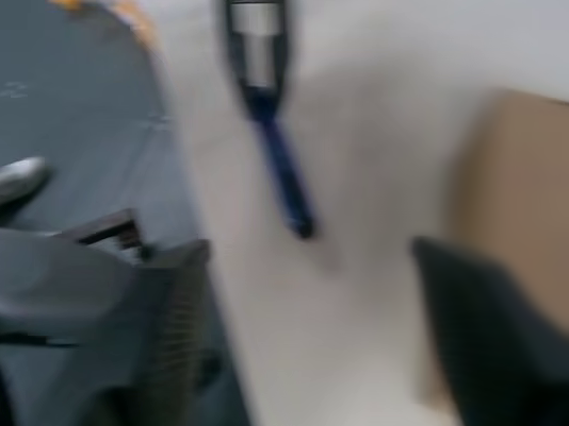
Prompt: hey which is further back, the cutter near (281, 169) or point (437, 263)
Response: cutter near (281, 169)

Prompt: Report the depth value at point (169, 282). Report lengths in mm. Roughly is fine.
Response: 74

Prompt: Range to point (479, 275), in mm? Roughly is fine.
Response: 73

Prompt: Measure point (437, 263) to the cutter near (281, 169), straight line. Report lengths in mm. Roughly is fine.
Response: 142

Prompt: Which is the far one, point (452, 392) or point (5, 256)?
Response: point (5, 256)

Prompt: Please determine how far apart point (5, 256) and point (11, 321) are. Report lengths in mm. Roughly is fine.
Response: 53

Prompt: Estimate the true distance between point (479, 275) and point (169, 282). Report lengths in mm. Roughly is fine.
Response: 54

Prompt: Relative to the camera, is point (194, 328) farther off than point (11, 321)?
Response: No

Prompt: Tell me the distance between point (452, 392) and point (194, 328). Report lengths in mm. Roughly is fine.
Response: 51

